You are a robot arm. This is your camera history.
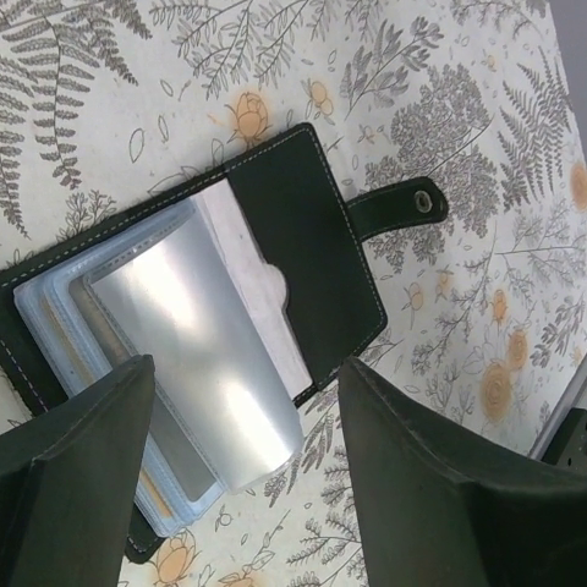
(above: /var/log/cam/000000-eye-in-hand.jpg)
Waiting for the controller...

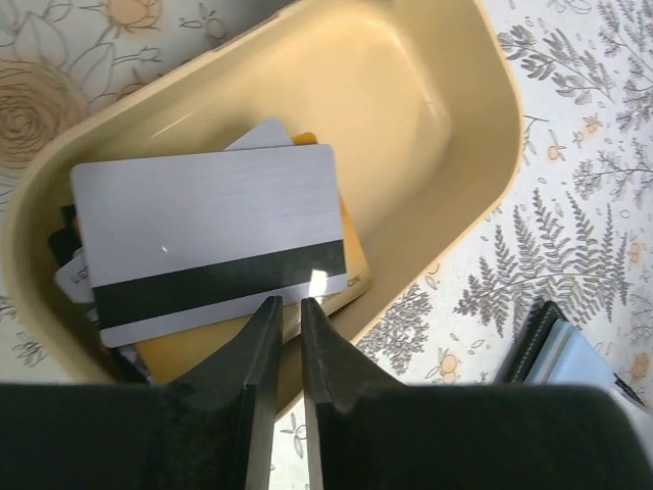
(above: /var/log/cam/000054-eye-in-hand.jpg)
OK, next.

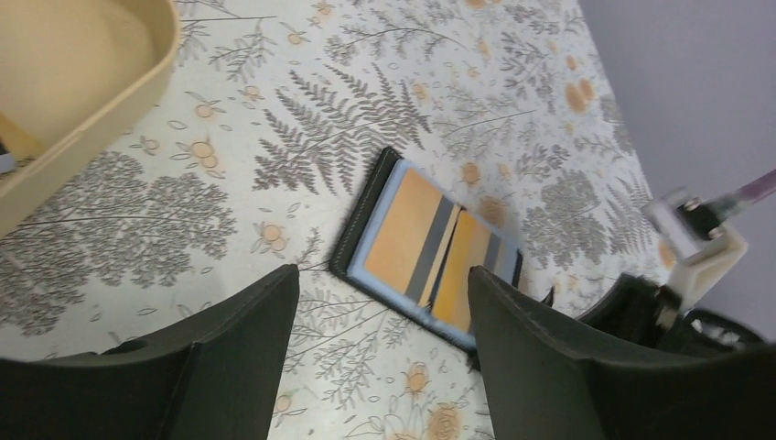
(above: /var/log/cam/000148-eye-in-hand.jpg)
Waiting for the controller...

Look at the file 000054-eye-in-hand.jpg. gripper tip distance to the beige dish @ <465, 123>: 119 millimetres.
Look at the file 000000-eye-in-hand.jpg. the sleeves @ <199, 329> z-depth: 175 millimetres.
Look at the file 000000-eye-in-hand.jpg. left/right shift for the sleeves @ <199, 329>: 16 millimetres left.
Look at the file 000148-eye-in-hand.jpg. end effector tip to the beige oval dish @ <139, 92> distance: 134 millimetres.
